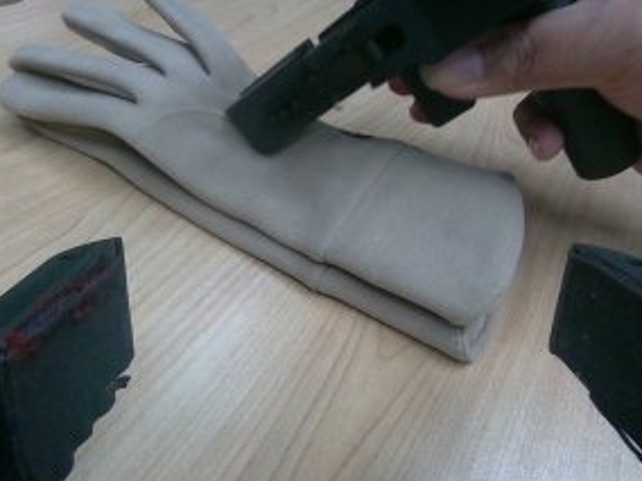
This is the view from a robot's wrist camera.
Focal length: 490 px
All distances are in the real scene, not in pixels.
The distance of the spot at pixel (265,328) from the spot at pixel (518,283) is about 10 cm.
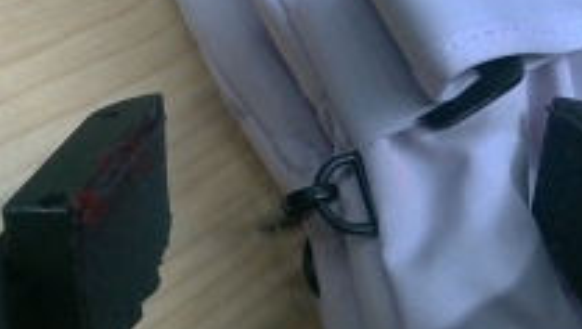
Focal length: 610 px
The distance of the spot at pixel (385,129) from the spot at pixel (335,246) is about 2 cm.
